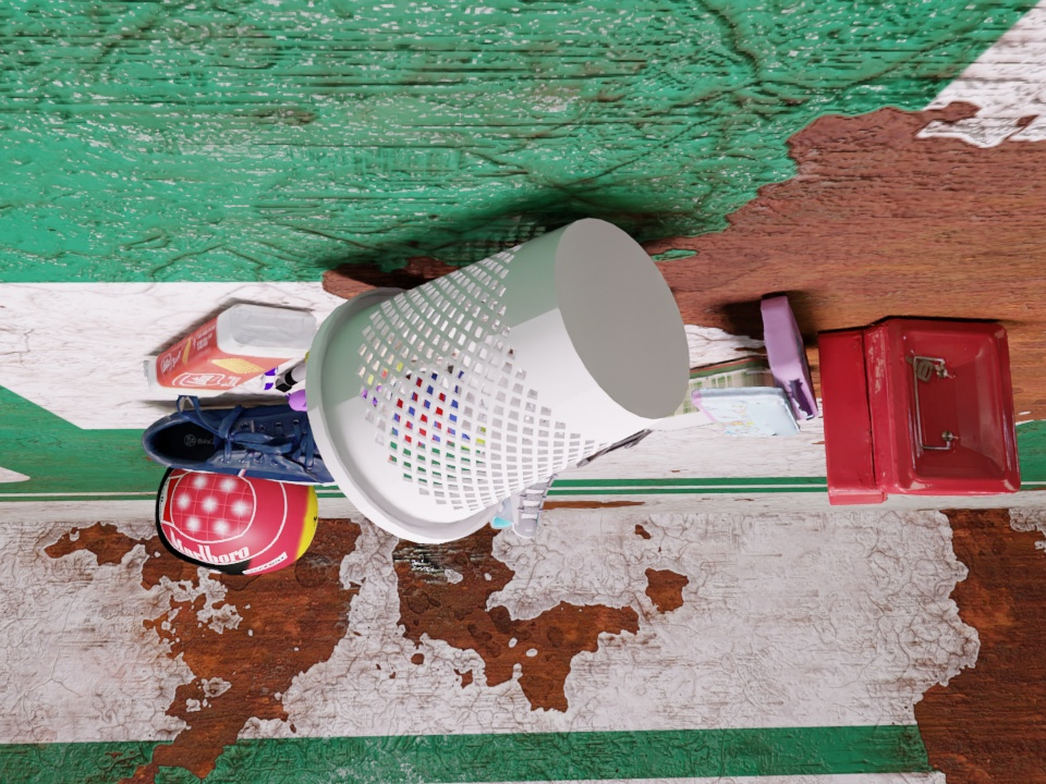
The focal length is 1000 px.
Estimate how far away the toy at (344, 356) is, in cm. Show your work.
Endpoints: (356, 324), (356, 388)
Real span ~ 5.6 cm
Apparent span = 388 - 324 = 64 px
Depth = focal length * real span / apparent span = 1000 * 5.6 / 64 = 87.5 cm
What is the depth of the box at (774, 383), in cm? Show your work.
Endpoints: (768, 296), (768, 436)
Real span ~ 12.4 cm
Apparent span = 436 - 296 = 140 px
Depth = focal length * real span / apparent span = 1000 * 12.4 / 140 = 88.6 cm
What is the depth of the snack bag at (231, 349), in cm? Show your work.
Endpoints: (149, 386), (313, 314)
Real span ~ 15.9 cm
Apparent span = sqrt((313 - 149)**2 + (386 - 314)**2) = 179 px
Depth = focal length * real span / apparent span = 1000 * 15.9 / 179 = 88.8 cm
